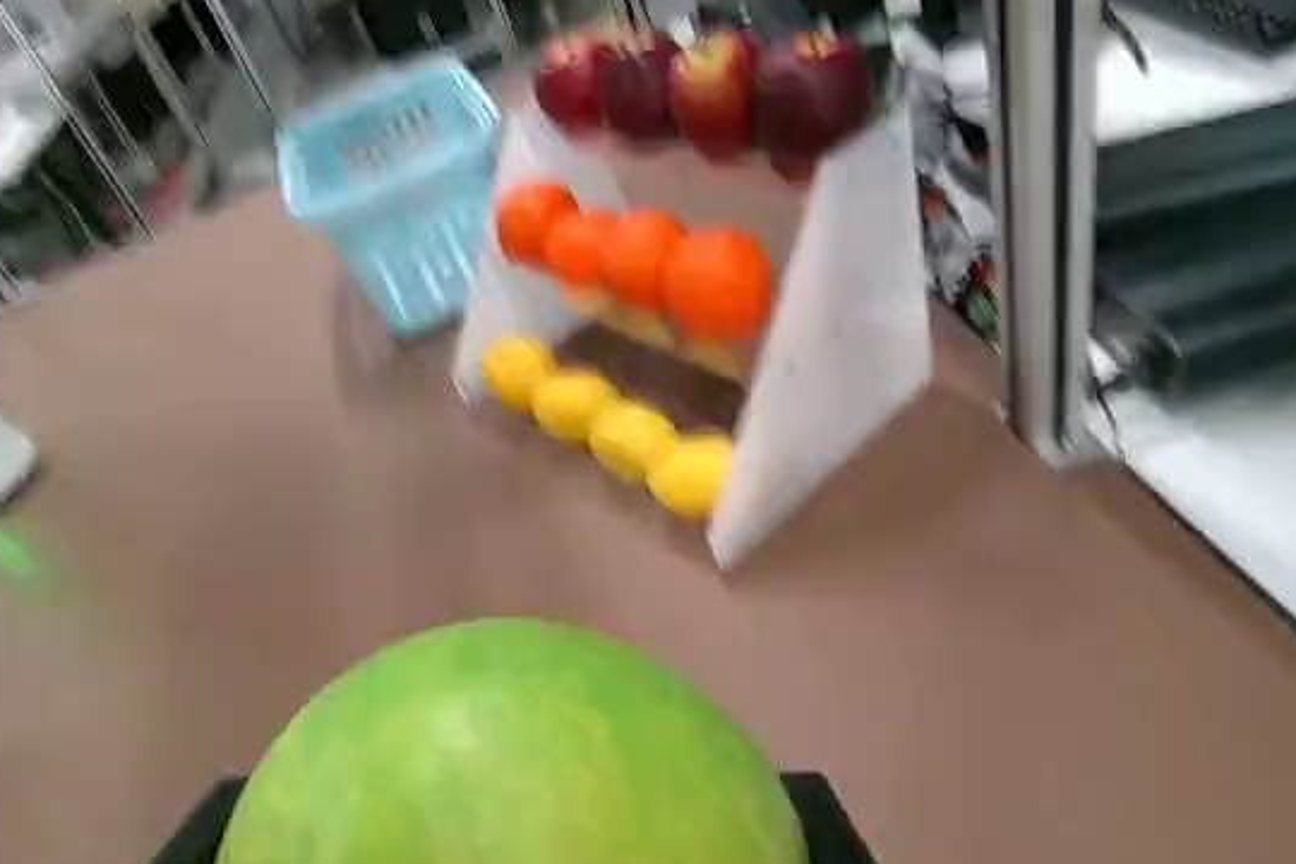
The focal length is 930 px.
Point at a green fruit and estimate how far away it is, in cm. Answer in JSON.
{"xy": [507, 831], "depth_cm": 9.8}
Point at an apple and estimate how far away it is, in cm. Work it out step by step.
Position in the image: (714, 70)
Edges: (714, 32), (714, 157)
Span in pixels = 157 - 32 = 125 px
Actual span ≈ 8.0 cm
Depth = focal length * actual span / span in pixels = 930 * 8.0 / 125 = 59.5 cm
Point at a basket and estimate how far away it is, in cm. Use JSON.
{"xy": [368, 195], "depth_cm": 88.1}
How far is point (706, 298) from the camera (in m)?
0.634
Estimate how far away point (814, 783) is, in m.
0.132
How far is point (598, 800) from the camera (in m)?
0.102
